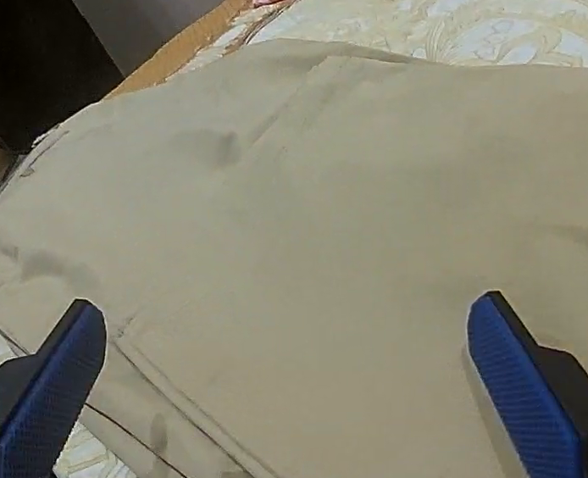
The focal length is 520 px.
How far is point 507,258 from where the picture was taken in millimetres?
154

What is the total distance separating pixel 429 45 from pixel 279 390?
0.735ft

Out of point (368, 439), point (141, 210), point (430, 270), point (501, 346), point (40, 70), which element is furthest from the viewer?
point (40, 70)

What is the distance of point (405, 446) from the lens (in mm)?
129

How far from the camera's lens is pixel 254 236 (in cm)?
22.5

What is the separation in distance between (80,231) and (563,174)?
268 millimetres

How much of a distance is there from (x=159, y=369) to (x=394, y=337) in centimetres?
9.3

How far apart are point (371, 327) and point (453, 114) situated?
3.95 inches

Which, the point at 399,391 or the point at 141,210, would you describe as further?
the point at 141,210

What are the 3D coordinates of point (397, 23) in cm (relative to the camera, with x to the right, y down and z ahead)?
(7.3, -14.7, 33.4)

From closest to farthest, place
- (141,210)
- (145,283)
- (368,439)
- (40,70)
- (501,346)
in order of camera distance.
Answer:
(501,346) → (368,439) → (145,283) → (141,210) → (40,70)

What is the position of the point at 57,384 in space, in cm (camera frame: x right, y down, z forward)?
(-4.5, 2.9, 9.1)

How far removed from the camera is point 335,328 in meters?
0.170

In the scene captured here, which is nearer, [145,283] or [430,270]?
[430,270]

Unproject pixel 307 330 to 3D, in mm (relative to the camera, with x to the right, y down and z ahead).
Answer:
(5, 31, 175)

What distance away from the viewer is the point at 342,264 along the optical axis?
0.617ft

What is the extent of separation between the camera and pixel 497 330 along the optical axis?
104mm

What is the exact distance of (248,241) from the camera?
22.4 cm

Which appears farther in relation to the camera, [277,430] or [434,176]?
[434,176]

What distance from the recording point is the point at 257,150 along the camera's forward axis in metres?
0.271

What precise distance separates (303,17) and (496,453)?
0.423 meters

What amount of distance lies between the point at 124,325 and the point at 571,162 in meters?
0.193

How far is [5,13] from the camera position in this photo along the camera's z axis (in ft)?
3.204
